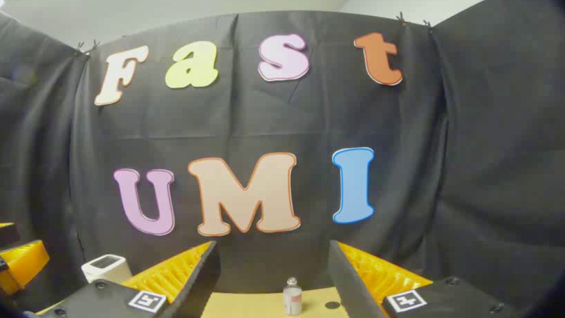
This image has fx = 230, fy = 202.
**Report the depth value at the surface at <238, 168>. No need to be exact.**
76 cm.

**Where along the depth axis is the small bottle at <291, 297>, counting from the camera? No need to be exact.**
58 cm.

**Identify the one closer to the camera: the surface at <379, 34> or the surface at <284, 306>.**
The surface at <284, 306>.

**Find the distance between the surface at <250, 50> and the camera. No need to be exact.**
79 cm.

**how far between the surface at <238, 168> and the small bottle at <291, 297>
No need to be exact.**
53 cm.

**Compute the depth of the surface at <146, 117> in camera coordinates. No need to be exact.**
73 cm.

